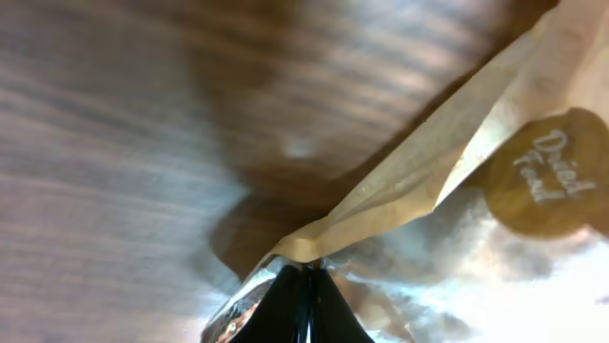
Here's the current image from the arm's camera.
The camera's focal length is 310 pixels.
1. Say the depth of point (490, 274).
About 10.5 cm from the camera.
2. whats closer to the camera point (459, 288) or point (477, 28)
Point (477, 28), it seems.
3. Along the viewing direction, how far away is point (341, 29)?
Around 6.3 cm.
